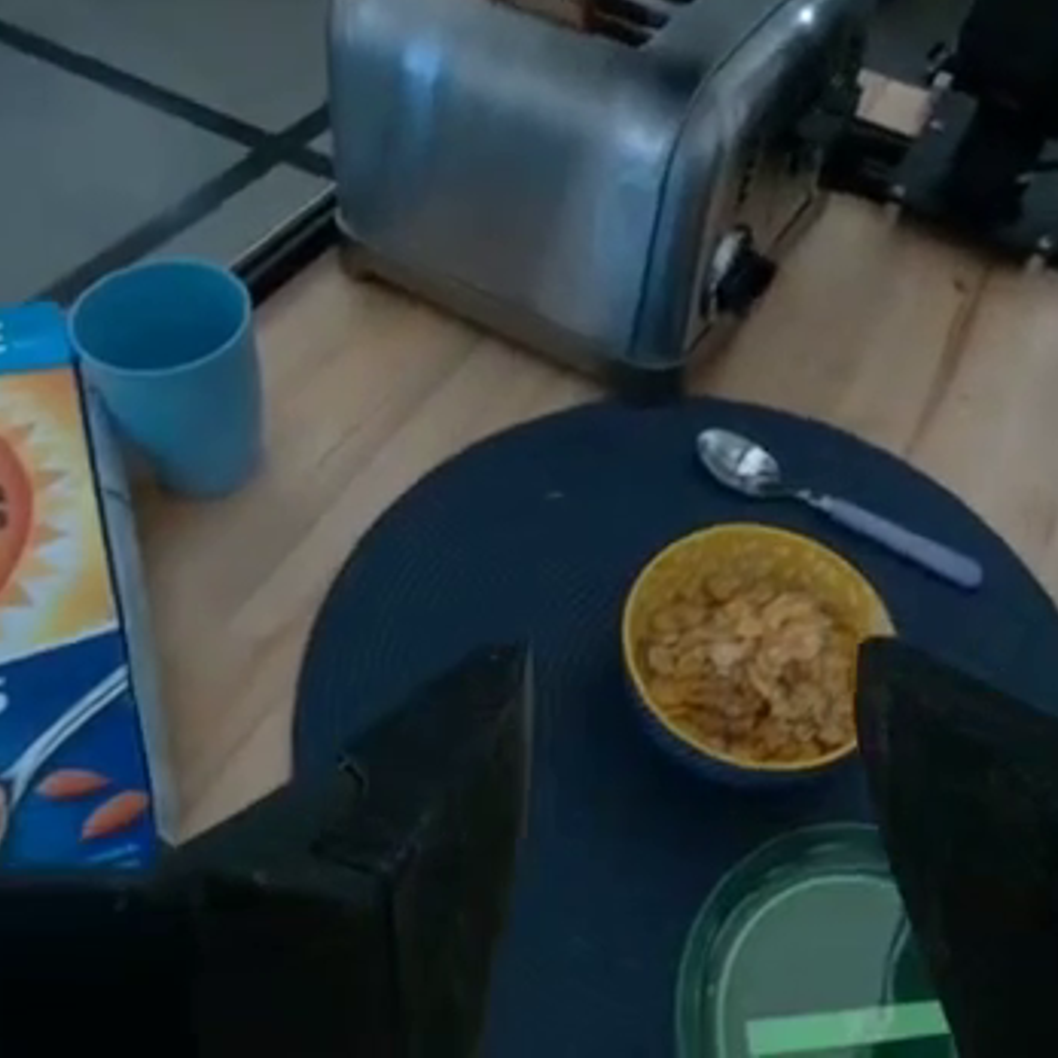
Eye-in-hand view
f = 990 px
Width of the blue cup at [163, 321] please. 6.9 cm
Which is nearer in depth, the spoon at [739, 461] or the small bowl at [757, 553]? The small bowl
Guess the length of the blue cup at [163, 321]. 11.3 cm
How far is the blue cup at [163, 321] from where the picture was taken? 48.1 cm
